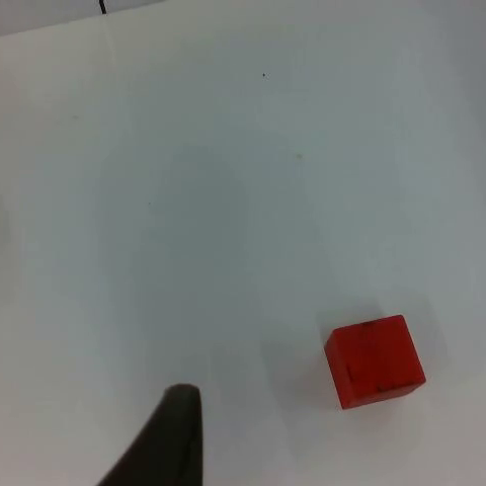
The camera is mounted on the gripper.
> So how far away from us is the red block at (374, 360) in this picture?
0.414 meters
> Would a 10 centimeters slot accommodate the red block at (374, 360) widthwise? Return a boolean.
True
